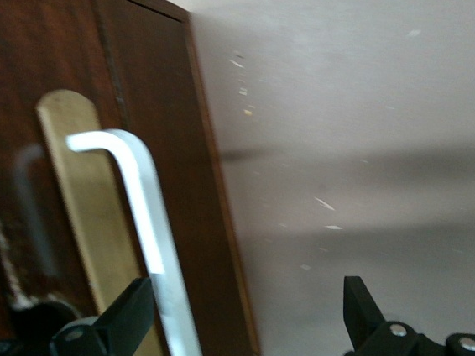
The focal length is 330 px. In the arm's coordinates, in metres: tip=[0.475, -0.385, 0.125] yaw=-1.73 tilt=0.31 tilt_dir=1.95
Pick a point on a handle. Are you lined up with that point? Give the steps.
Handle: pixel (140, 188)
Where the gripper would land: (297, 200)
Offset right in the image: about -0.042 m
Offset up in the image: about 0.057 m
Image right, in the arm's axes = (cos(yaw), sin(yaw)) = (cos(-1.73), sin(-1.73)) = (-0.159, -0.987)
Image up, in the arm's axes = (-sin(yaw), cos(yaw)) = (0.987, -0.159)
Move = offset right * image right + offset up * image up = -0.042 * (-0.159, -0.987) + 0.057 * (0.987, -0.159) = (0.063, 0.032) m
Goal = tip + move = (0.475, -0.385) + (0.063, 0.032) = (0.538, -0.353) m
Length of the move = sqrt(0.063^2 + 0.032^2) = 0.071 m
Lined up (within 0.02 m)? 0.071 >= 0.02, so no
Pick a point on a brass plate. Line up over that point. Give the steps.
Brass plate: pixel (77, 206)
Where the gripper would land: (297, 200)
Offset right in the image: about -0.065 m
Offset up in the image: about 0.051 m
Image right, in the arm's axes = (cos(yaw), sin(yaw)) = (cos(-1.73), sin(-1.73)) = (-0.159, -0.987)
Image up, in the arm's axes = (-sin(yaw), cos(yaw)) = (0.987, -0.159)
Move = offset right * image right + offset up * image up = -0.065 * (-0.159, -0.987) + 0.051 * (0.987, -0.159) = (0.061, 0.056) m
Goal = tip + move = (0.475, -0.385) + (0.061, 0.056) = (0.536, -0.329) m
Length of the move = sqrt(0.061^2 + 0.056^2) = 0.083 m
Already lined up (within 0.02 m)? 0.083 >= 0.02, so no
